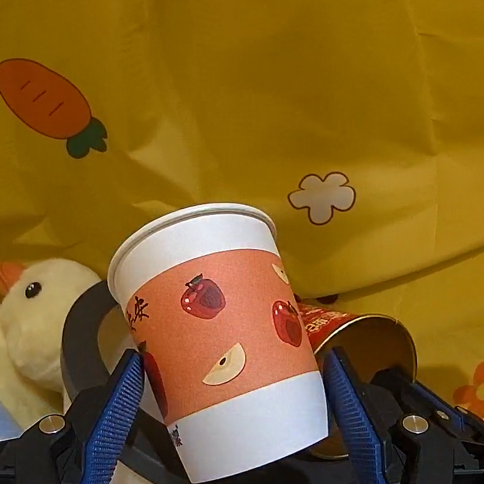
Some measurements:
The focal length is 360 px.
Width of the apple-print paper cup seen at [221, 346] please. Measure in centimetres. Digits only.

5.2

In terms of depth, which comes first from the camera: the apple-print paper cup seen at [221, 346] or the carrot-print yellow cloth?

apple-print paper cup

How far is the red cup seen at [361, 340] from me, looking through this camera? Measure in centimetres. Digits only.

16.5

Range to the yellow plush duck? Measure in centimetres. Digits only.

28.6

